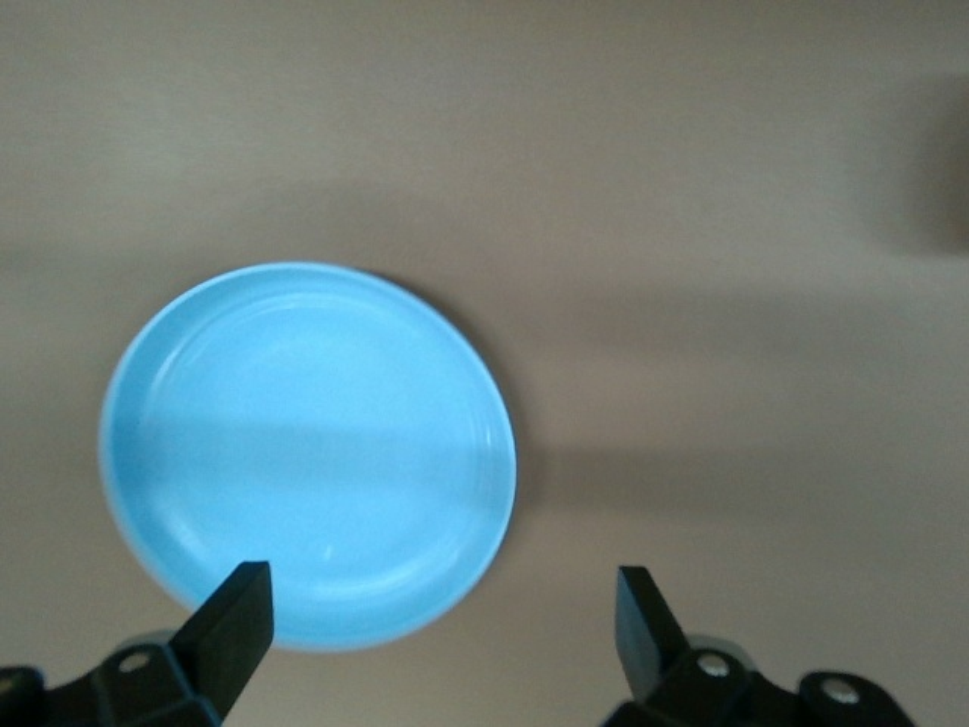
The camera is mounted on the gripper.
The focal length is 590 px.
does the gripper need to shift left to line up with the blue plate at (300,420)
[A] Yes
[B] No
[A] Yes
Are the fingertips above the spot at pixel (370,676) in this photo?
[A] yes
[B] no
[A] yes
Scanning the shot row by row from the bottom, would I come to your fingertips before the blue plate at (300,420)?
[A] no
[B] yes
[B] yes
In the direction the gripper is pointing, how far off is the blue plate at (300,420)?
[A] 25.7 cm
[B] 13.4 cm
[B] 13.4 cm
